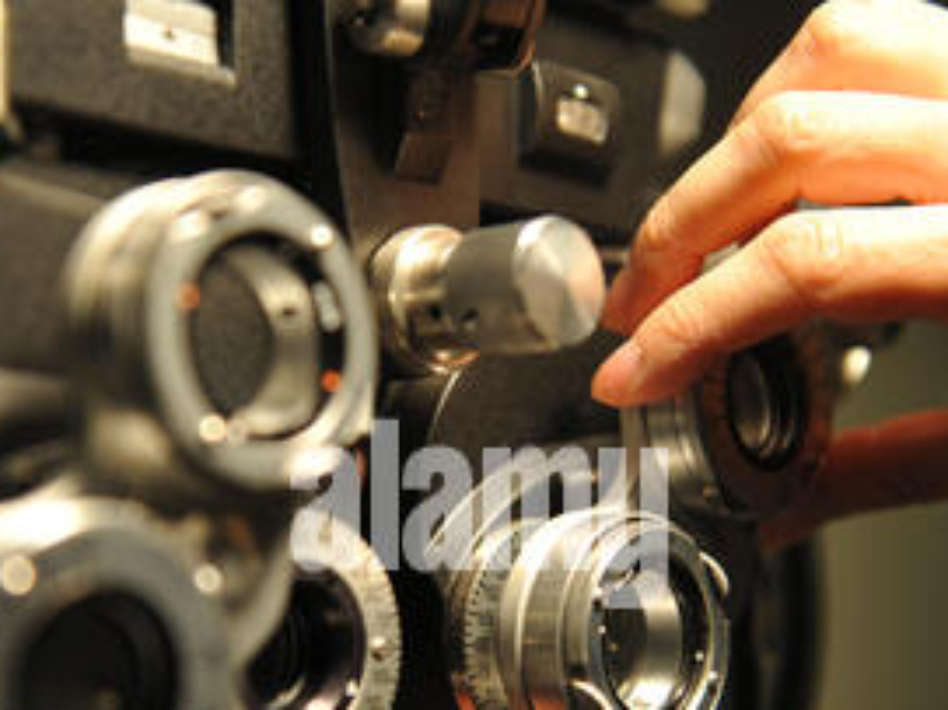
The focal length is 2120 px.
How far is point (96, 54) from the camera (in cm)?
31.7
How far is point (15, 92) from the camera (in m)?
0.308
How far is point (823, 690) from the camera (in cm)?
47.5
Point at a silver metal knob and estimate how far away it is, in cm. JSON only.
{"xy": [487, 292], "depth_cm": 32.5}
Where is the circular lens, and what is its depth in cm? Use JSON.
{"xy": [96, 690], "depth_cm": 28.0}
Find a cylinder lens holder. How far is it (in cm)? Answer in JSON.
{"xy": [50, 680], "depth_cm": 27.5}
